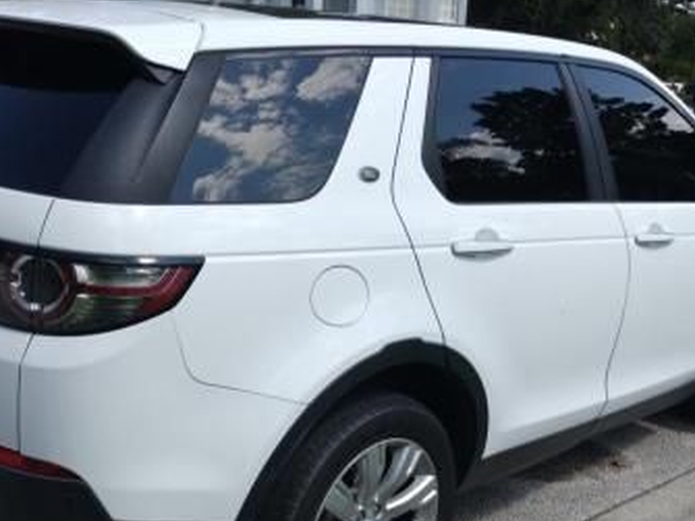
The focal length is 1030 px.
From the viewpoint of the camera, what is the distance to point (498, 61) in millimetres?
3344

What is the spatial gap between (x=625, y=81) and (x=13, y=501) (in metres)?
2.69

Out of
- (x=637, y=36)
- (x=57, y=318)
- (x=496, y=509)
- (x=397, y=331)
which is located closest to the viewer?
(x=57, y=318)

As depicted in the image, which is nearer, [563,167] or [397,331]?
[397,331]

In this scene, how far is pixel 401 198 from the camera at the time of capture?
111 inches

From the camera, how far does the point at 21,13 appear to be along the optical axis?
8.95ft

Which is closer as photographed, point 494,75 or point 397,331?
point 397,331

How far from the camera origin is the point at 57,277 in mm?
2277

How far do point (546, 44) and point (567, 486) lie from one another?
5.92 feet

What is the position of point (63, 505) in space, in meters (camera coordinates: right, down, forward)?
(-0.66, 0.57, 2.34)

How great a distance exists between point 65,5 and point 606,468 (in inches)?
116

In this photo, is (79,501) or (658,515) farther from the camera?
(658,515)

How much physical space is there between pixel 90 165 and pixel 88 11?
0.63 metres

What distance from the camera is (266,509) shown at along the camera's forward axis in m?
2.57

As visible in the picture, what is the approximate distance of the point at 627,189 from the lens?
375 centimetres

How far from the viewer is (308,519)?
2.61m

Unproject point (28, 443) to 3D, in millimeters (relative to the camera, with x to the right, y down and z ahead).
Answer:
(-729, 416, 2318)

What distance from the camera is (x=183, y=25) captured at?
8.41 ft

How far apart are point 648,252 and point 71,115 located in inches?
86.5

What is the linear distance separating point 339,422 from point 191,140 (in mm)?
814

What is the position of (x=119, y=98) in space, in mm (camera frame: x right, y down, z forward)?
(-536, -379, 2434)

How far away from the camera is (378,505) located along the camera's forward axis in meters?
2.87

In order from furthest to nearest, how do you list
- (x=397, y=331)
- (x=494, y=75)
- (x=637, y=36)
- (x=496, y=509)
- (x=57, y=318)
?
(x=637, y=36), (x=496, y=509), (x=494, y=75), (x=397, y=331), (x=57, y=318)
